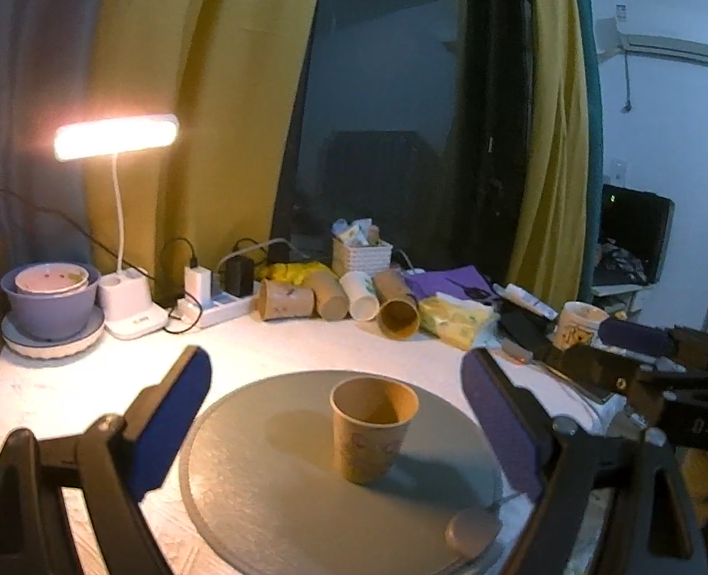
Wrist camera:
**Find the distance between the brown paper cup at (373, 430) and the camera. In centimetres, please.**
Somewhere near 25.3 centimetres.

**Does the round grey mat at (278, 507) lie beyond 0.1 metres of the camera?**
Yes

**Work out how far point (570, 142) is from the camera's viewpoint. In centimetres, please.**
About 103.6 centimetres from the camera.

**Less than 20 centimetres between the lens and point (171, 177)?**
No

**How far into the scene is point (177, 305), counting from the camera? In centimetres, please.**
Roughly 55.1 centimetres.

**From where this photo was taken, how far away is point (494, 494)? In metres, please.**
It's about 0.277 metres away.

